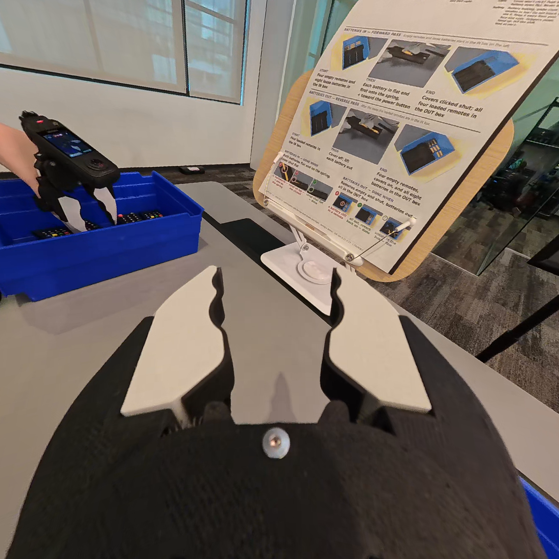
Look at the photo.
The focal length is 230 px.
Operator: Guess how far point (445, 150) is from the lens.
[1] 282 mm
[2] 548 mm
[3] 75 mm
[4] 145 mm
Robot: 1
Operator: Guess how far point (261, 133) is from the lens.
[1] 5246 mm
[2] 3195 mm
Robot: 2
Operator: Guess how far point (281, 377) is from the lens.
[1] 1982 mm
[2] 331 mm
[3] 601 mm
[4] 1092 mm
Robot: 2
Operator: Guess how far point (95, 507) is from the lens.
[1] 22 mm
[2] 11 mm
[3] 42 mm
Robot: 3
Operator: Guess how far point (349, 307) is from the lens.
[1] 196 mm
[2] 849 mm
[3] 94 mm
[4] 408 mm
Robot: 3
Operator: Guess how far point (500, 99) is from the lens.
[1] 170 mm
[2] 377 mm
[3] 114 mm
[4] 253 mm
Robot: 4
